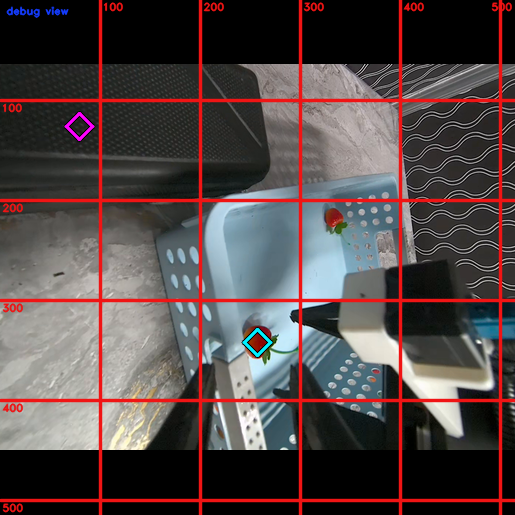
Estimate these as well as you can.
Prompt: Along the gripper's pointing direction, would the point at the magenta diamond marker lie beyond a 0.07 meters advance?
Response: No.

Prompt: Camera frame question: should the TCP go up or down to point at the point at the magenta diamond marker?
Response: Up.

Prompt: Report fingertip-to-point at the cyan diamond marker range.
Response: 0.128 meters.

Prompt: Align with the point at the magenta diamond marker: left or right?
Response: Left.

